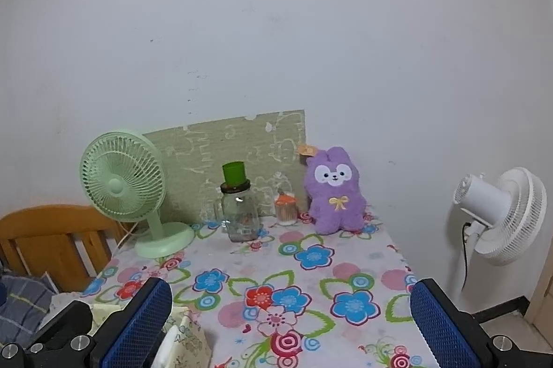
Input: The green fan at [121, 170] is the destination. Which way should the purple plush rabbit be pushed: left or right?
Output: Left
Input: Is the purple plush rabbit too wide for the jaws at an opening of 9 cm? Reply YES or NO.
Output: YES
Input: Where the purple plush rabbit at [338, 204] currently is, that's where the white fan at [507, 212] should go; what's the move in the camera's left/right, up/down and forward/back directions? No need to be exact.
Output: Left by 47 cm / up by 2 cm / forward by 5 cm
